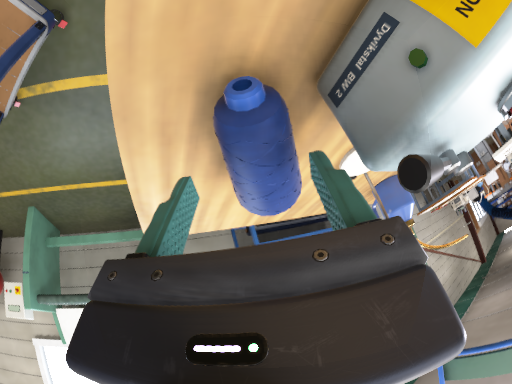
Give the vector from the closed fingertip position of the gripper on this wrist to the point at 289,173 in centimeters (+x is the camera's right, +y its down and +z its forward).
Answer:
(2.8, -0.3, 1.3)

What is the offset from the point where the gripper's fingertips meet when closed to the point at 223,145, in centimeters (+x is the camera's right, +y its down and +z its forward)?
(-1.7, -1.9, -1.2)

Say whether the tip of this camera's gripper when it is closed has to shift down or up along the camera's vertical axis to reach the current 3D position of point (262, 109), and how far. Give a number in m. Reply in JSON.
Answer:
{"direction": "up", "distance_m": 0.036}

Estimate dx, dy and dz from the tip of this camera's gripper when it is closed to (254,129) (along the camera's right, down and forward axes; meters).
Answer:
(0.003, -0.024, -0.031)

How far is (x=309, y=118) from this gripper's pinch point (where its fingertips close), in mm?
86

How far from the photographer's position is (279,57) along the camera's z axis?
0.127 metres

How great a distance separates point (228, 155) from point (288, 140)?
4.1 centimetres

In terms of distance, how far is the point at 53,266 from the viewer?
4.876ft

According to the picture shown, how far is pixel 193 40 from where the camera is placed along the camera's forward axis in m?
0.102

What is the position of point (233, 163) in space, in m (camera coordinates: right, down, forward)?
(-0.015, -0.019, 0.150)

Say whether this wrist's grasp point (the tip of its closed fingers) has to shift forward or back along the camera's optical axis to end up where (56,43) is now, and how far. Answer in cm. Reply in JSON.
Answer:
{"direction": "forward", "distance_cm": 36.1}

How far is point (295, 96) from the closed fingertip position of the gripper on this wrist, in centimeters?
7.4

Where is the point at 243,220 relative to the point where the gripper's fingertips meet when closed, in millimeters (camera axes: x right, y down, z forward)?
(-18, 60, 230)

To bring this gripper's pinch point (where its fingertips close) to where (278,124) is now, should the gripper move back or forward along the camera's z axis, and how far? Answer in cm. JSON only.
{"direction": "back", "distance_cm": 2.7}

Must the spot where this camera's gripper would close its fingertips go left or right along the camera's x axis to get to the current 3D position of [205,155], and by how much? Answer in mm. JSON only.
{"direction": "left", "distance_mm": 43}

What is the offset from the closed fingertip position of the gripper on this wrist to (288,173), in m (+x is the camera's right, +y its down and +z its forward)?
(0.027, -0.003, 0.012)

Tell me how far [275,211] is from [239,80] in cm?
11.6

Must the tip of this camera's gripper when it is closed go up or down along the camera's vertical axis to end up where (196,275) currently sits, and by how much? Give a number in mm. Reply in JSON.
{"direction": "down", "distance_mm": 35}

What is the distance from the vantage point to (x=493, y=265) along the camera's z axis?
12.599 ft

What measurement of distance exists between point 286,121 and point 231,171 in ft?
0.186
